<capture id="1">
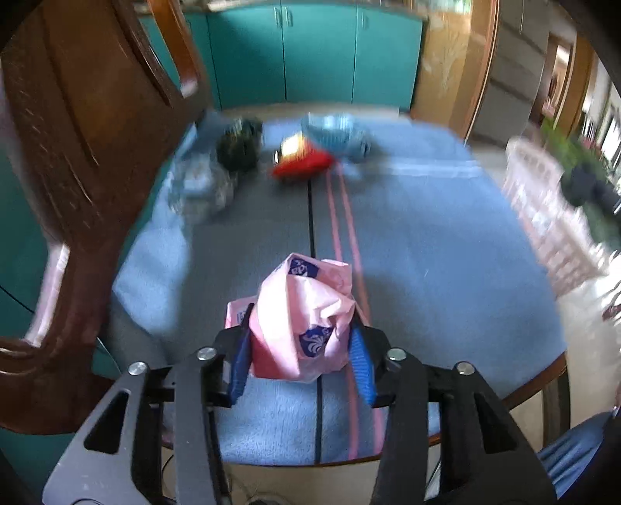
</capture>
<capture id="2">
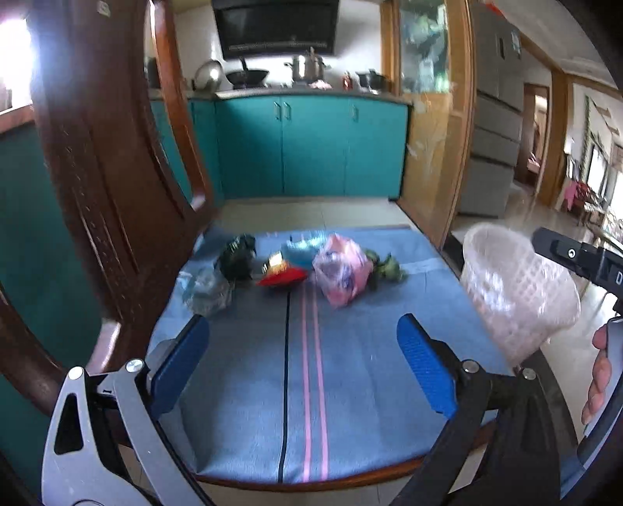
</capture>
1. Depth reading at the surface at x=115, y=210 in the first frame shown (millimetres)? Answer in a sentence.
The surface at x=115, y=210 in the first frame shown has a depth from the camera of 116 millimetres.
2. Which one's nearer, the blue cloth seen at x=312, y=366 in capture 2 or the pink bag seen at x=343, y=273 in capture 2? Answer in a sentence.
Comparing how far the blue cloth seen at x=312, y=366 in capture 2 and the pink bag seen at x=343, y=273 in capture 2 are from the camera, the nearer is the blue cloth.
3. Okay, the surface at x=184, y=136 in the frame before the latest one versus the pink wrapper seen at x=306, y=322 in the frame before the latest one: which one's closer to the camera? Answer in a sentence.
The nearer to the camera, of the surface at x=184, y=136 in the frame before the latest one and the pink wrapper seen at x=306, y=322 in the frame before the latest one, is the pink wrapper seen at x=306, y=322 in the frame before the latest one.
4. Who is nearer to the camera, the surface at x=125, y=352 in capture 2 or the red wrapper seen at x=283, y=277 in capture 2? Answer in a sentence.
Comparing how far the surface at x=125, y=352 in capture 2 and the red wrapper seen at x=283, y=277 in capture 2 are from the camera, the nearer is the surface at x=125, y=352 in capture 2.
